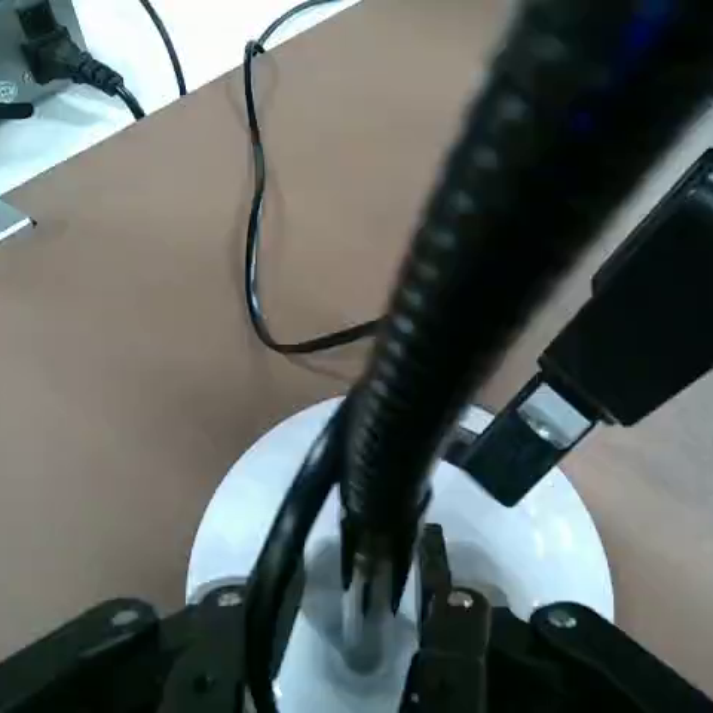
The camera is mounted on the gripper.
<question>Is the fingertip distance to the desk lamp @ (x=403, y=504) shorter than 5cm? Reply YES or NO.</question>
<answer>NO</answer>
